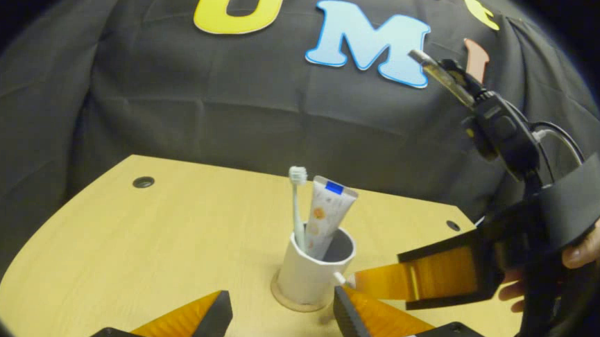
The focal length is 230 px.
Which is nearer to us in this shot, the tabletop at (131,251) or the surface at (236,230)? tabletop at (131,251)
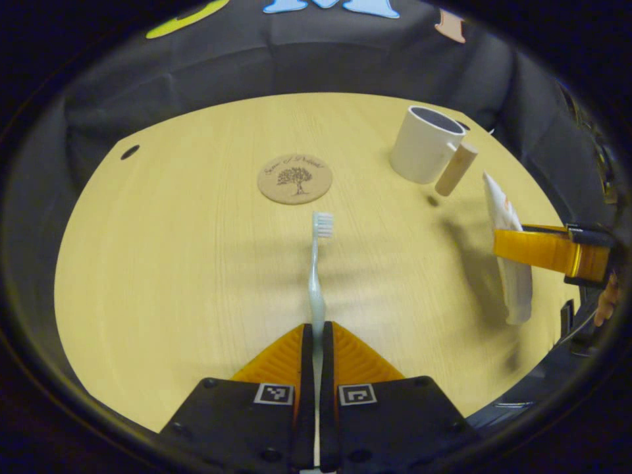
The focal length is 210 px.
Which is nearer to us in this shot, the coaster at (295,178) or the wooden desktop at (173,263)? wooden desktop
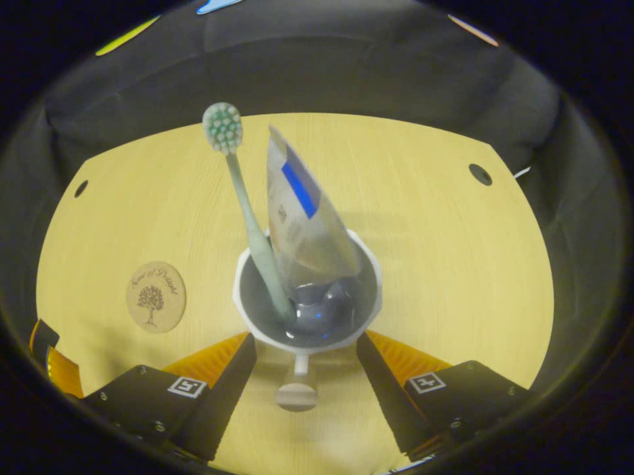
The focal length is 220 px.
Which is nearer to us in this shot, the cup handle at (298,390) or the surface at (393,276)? cup handle at (298,390)
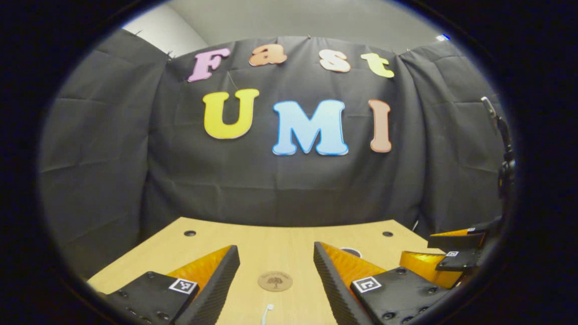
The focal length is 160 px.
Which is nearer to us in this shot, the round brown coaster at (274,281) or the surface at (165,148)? round brown coaster at (274,281)
